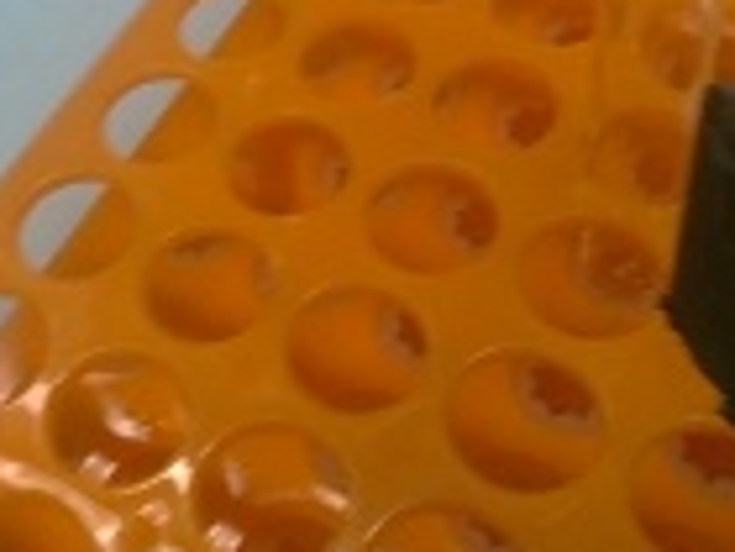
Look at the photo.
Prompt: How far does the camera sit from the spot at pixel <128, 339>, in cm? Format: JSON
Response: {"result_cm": 15.2}

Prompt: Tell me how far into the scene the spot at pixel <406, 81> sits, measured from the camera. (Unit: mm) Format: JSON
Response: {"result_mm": 179}

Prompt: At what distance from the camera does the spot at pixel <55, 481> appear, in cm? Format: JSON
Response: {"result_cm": 14.1}

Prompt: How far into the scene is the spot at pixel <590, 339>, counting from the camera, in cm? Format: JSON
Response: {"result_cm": 14.9}

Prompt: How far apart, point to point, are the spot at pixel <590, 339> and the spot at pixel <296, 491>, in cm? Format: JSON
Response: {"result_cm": 4.1}

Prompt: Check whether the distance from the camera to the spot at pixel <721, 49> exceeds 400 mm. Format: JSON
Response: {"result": false}

